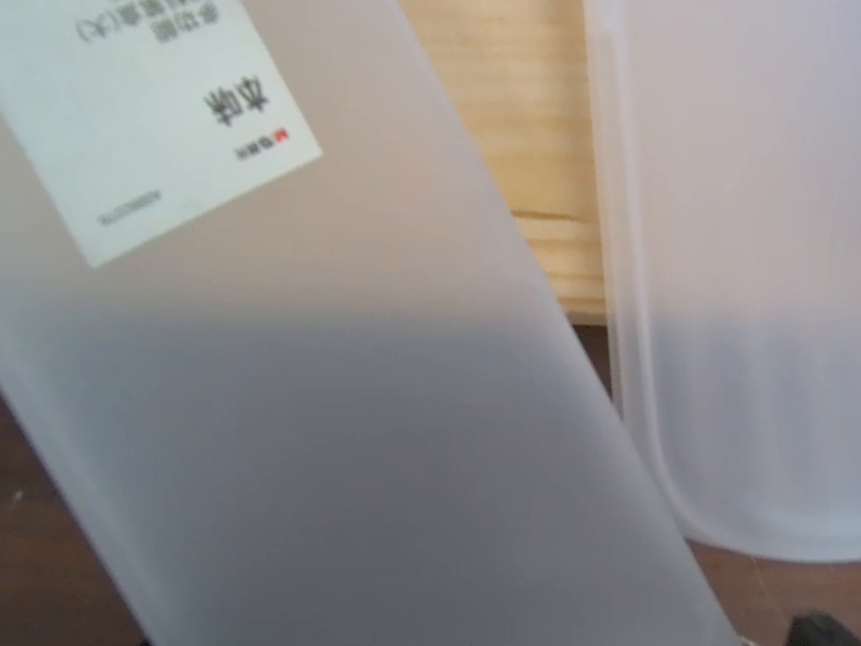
To land the fingertips on the rounded case near (774, 196), translate the gripper 55 millimeters to the right, 52 millimeters up and 51 millimeters forward.
